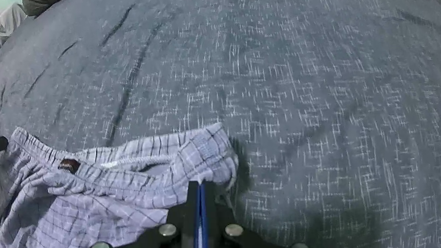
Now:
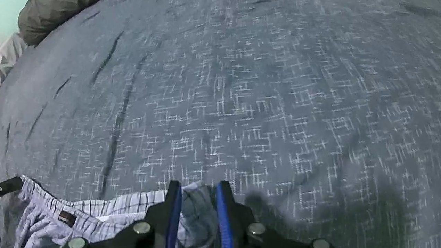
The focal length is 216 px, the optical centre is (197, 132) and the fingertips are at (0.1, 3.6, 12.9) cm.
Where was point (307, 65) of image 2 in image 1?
[312, 45]
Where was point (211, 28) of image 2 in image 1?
[225, 6]
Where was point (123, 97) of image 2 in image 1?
[137, 55]
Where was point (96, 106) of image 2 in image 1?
[106, 64]
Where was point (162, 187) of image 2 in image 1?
[177, 132]
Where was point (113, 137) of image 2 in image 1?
[125, 90]
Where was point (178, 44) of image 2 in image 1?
[192, 17]
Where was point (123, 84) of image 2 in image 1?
[137, 45]
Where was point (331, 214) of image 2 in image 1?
[336, 164]
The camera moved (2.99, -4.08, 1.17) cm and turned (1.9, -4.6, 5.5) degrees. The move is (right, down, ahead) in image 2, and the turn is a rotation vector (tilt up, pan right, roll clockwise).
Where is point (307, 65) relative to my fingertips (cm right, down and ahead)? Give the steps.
Same point in image 1: (312, 45)
Lens distortion: too large to triangulate
Depth ≈ 20.0 cm
Right of the camera ≈ 11.6 cm
Down from the camera ≈ -7.2 cm
From the fingertips = (right, down, depth) − fingertips = (11.6, -7.2, 20.0) − (0.1, 3.6, 12.9) = (11.5, -10.8, 7.1) cm
Is that point where the fingertips would close? no
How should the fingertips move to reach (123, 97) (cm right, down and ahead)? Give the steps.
Same point in image 1: (137, 55)
Lens distortion: small
Corrected for the turn = (137, 55) rotated by (-1.9, 4.6, -5.5) degrees = (149, 69)
Shift in y = 69 − 97 = -28 px
Pixels from centre = 69 − 132 = -63 px
Depth = (focal length × move down − pixels from centre × move ahead) ÷ shift = (216 × (-4.08) − (-63) × 1.17) ÷ (-28) = (-881.28 − (-73.71)) ÷ (-28) = -807.57 ÷ (-28) = 28.8 cm
Right of the camera ≈ -10.5 cm
Down from the camera ≈ -5.0 cm
From the fingertips = (right, down, depth) − fingertips = (-10.5, -5.0, 28.8) − (0.1, 3.6, 12.9) = (-10.6, -8.6, 15.9) cm
Is that point where the fingertips would close? no
